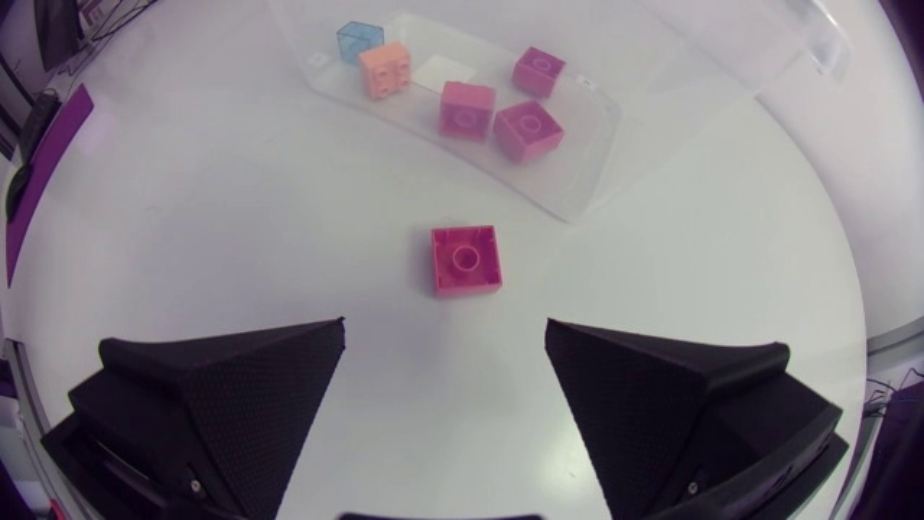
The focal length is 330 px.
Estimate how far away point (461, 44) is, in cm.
25.0
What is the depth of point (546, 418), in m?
0.153
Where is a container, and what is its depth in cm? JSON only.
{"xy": [669, 58], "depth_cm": 28.3}
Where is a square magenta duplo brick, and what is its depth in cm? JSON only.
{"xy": [467, 260], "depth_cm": 16.8}
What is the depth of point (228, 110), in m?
0.215
